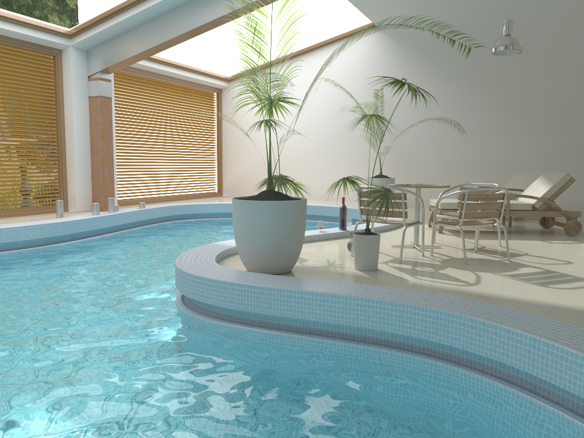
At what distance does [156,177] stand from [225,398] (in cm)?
1027

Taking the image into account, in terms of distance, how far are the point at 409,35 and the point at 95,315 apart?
10.3 meters

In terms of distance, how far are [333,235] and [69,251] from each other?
3.59 meters

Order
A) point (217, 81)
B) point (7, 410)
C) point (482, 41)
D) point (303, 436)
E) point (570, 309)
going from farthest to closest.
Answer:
point (217, 81) → point (482, 41) → point (570, 309) → point (7, 410) → point (303, 436)

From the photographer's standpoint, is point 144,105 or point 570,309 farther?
point 144,105

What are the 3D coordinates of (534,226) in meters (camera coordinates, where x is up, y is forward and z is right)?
(-0.12, 7.88, 3.77)

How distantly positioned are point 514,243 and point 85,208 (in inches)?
299

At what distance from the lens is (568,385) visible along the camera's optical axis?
242 cm

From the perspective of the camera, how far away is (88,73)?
31.6 ft

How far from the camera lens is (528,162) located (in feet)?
36.1

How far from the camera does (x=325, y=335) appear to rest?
11.7 ft

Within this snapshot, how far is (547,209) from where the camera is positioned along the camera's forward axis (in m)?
7.58

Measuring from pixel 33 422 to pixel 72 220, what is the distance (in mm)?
5755

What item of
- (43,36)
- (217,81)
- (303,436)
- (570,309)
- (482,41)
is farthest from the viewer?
(217,81)

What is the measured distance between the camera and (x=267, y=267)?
168 inches

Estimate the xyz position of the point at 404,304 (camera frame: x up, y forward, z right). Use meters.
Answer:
(-0.54, 3.19, 0.71)

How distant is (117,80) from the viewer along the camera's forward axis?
1094 cm

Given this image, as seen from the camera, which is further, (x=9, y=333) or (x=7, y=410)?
(x=9, y=333)

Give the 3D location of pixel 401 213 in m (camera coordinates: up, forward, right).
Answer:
(0.06, 4.98, 1.08)

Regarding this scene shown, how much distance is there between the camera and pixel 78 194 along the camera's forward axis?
9.58 meters

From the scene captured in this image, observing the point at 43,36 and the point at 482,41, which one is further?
the point at 482,41

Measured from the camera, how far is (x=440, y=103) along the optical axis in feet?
38.3

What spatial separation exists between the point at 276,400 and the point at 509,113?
33.8 feet
